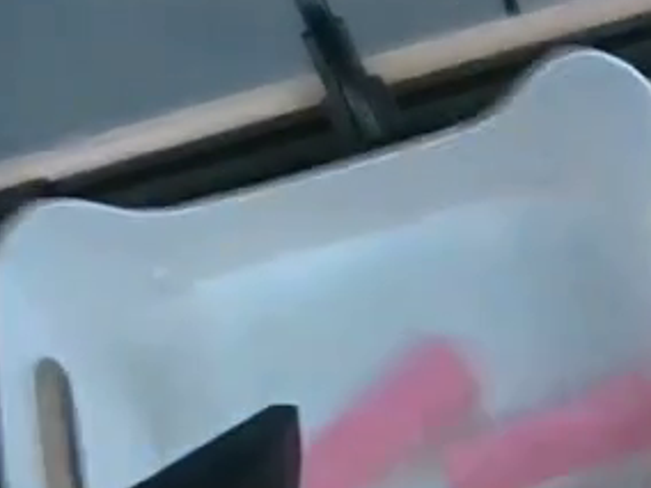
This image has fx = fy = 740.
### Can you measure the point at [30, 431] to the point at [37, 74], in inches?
Around 54.0 in.

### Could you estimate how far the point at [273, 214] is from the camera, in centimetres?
It's about 26.0 cm away.

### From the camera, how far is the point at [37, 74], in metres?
1.467 m or so.

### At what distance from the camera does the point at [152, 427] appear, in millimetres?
The depth is 277 mm.

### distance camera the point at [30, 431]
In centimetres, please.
I'd estimate 21.8 cm.

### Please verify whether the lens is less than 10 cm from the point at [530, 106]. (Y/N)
N

